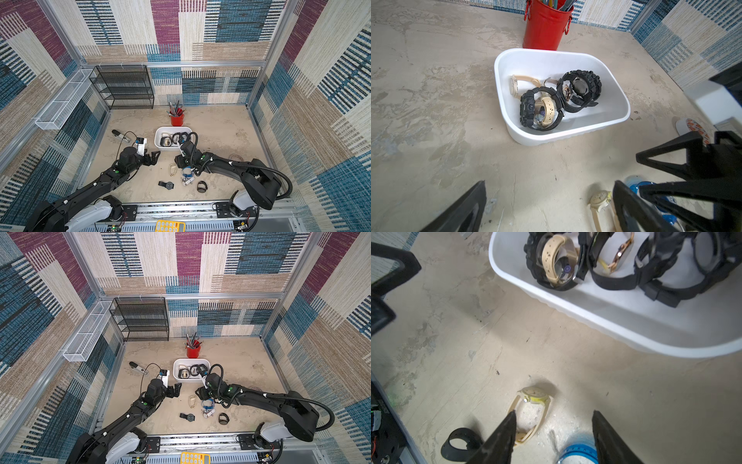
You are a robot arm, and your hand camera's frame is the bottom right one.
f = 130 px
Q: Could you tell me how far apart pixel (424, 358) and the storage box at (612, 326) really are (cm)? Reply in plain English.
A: The distance is about 34.9 cm.
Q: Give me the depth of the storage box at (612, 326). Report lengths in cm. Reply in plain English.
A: The camera is 9.7 cm from the storage box at (612, 326).
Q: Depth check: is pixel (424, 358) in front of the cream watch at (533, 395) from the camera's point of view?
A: No
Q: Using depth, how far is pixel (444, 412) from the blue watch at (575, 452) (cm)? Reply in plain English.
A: Close to 22.4 cm.
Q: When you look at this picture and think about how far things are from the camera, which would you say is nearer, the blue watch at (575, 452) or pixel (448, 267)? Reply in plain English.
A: Closer: the blue watch at (575, 452)
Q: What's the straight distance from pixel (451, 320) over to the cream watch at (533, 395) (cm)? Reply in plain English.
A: I'd say 22.9 cm.
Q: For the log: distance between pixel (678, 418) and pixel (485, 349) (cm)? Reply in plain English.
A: Roughly 26.0 cm.
